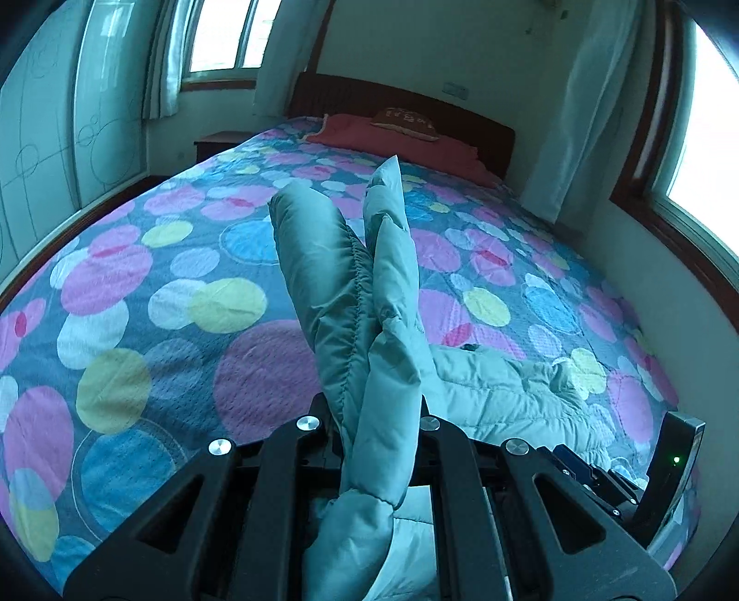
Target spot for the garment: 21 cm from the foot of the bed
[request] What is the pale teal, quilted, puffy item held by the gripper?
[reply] It is a padded garment, such as a puffer jacket.
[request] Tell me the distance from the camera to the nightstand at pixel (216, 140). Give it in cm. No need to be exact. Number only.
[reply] 137
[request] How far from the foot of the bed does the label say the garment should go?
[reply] The label says it should go 21 cm from the foot of the bed.
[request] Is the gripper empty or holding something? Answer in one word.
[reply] Holding
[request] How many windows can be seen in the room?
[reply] Two windows can be seen.
